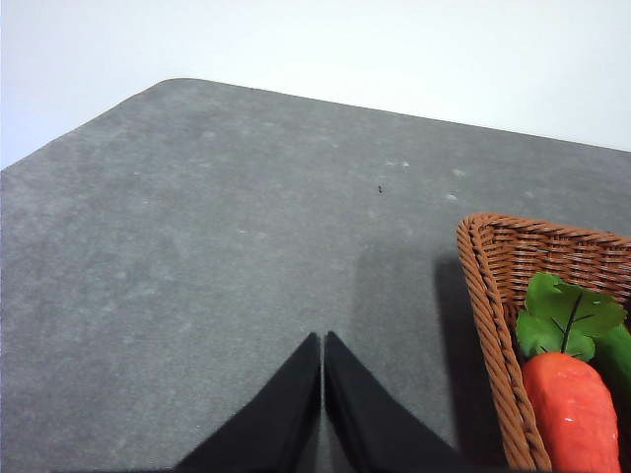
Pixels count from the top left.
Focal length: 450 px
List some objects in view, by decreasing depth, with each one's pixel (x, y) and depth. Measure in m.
- brown wicker basket: [499, 254], 0.329 m
- red toy vegetable: [576, 414], 0.206 m

